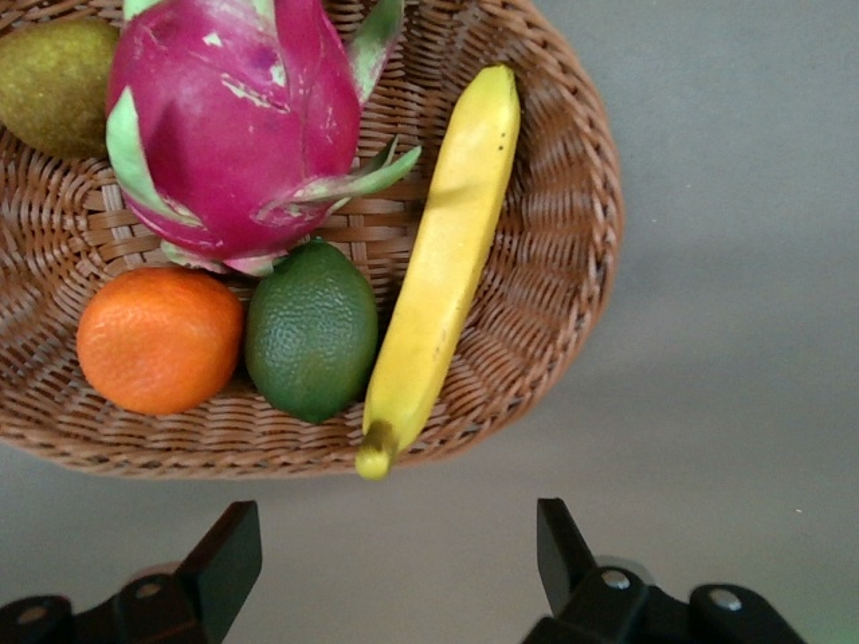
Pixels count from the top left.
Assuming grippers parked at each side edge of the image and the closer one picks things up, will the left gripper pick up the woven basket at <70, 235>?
yes
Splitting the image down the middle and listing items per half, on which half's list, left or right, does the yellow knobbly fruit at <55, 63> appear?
left
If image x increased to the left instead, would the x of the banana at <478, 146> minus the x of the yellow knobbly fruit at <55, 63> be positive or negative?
negative
